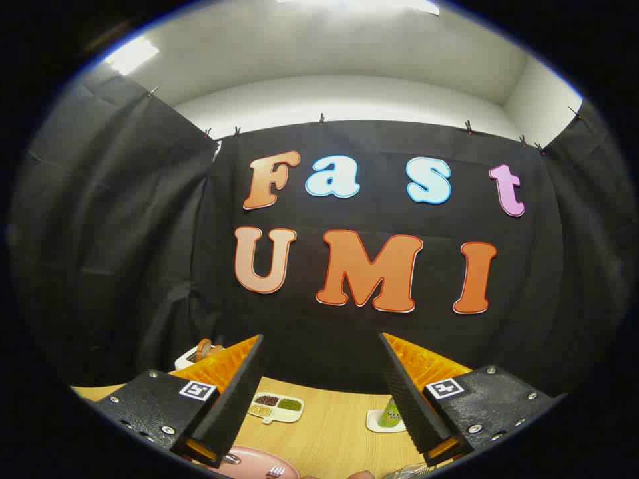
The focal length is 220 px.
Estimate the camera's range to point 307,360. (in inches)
~30.1 inches
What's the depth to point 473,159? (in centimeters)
~73.6 centimeters
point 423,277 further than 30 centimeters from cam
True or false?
True
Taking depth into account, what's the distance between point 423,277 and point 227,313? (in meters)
~0.880 meters
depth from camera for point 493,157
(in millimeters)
~705 millimeters
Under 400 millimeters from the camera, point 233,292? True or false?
False
